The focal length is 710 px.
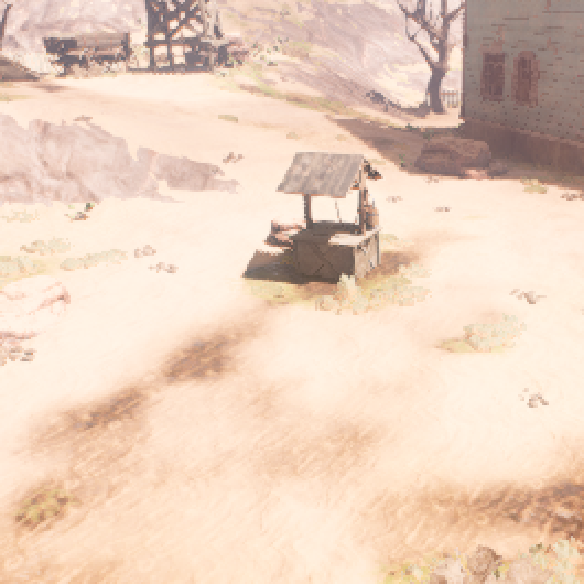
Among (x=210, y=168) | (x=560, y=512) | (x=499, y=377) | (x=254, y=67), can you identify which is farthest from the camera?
(x=254, y=67)

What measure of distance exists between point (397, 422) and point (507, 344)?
9.99 ft

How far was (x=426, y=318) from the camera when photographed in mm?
12598

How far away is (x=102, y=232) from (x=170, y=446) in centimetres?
1110

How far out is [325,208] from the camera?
20.4 m

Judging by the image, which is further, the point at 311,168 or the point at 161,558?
the point at 311,168

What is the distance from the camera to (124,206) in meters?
21.5

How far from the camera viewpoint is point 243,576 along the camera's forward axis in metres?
6.86

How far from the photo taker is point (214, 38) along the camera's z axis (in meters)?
35.8

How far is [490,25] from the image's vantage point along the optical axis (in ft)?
88.3

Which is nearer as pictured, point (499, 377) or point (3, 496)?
point (3, 496)

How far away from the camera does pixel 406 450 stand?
8608mm

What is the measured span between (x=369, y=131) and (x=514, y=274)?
16.3 meters

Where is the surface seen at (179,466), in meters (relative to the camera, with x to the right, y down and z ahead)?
(-1.39, 2.22, 8.94)

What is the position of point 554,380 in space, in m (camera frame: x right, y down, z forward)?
(3.93, 1.30, 10.07)

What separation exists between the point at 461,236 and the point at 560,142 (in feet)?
29.3

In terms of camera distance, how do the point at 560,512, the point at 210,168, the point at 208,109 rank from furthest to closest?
the point at 208,109 → the point at 210,168 → the point at 560,512

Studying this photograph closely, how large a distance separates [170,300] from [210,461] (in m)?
6.03

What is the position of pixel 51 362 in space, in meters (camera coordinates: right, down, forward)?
(-3.82, 1.26, 12.21)

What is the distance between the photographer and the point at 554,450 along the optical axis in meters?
8.34

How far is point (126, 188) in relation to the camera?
72.2ft

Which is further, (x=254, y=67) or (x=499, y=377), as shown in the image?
(x=254, y=67)

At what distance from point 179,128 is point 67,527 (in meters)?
19.0
